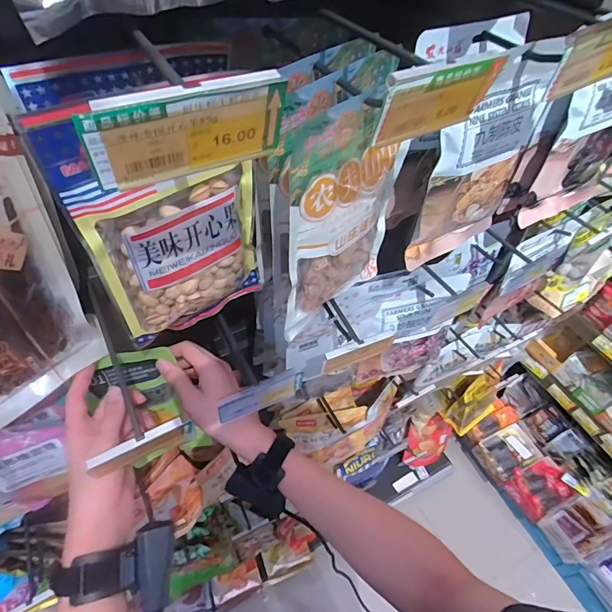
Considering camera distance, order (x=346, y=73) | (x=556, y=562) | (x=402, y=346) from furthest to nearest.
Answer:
(x=556, y=562) → (x=402, y=346) → (x=346, y=73)

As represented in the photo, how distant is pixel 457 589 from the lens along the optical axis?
359 mm

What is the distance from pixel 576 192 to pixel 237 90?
552 millimetres

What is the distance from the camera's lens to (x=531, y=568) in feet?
5.157

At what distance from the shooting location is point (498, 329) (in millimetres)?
860

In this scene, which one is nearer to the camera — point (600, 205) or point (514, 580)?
point (600, 205)

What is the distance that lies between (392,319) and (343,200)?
282mm

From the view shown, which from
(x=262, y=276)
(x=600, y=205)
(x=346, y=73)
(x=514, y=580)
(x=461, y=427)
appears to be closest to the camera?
(x=346, y=73)

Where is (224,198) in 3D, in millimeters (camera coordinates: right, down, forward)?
(-65, -85, 319)

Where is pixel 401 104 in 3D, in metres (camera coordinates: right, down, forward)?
(0.052, -0.111, 0.222)

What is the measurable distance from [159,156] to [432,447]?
4.979 ft

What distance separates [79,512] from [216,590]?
1.090 metres

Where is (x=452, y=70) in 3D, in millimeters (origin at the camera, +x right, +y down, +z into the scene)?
(81, -130, 224)

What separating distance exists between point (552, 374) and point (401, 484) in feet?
2.247

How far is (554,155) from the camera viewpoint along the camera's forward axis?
1.531 ft

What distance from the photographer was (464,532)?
5.791 feet

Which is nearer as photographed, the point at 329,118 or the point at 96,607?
the point at 329,118

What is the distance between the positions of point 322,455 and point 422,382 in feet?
0.871

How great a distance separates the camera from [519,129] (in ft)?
1.321

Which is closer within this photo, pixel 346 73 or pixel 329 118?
pixel 329 118

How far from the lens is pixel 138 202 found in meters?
0.276

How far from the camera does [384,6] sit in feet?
1.391

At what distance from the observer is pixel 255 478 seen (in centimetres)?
44.4
